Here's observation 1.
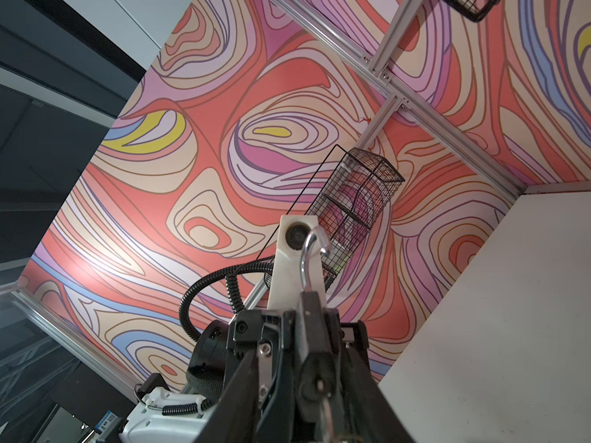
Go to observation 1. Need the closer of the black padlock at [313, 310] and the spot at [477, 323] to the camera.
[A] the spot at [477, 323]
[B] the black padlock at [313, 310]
B
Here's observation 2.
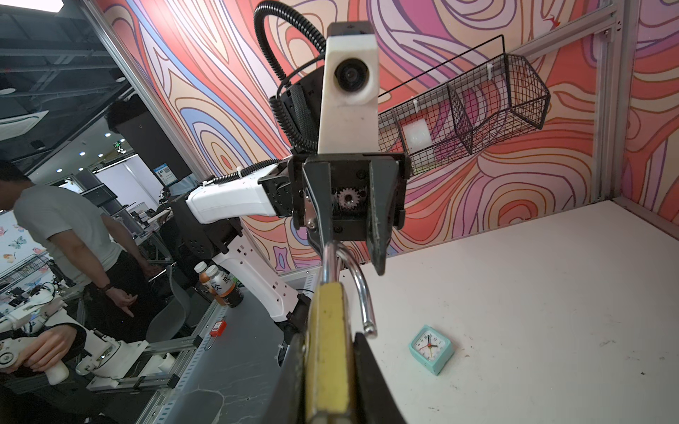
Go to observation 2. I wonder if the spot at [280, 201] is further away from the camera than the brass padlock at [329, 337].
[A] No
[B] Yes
B
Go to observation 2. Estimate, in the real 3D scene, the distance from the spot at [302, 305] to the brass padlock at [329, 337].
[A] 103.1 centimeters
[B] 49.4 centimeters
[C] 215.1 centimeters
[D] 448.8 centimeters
B
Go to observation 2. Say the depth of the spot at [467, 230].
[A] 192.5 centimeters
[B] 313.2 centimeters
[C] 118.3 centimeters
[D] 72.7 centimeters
D
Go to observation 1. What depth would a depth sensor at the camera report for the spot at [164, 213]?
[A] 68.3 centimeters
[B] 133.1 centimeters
A
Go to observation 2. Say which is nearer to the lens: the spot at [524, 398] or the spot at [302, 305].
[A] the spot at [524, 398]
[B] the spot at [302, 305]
A
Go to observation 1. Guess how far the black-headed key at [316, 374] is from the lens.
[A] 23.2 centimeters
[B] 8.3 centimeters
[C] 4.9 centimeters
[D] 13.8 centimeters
B
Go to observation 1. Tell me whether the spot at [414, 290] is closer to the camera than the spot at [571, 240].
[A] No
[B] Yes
A
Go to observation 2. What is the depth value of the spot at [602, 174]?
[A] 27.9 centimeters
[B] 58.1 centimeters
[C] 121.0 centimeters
B
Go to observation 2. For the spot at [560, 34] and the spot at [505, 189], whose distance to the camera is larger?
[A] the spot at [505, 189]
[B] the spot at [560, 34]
A
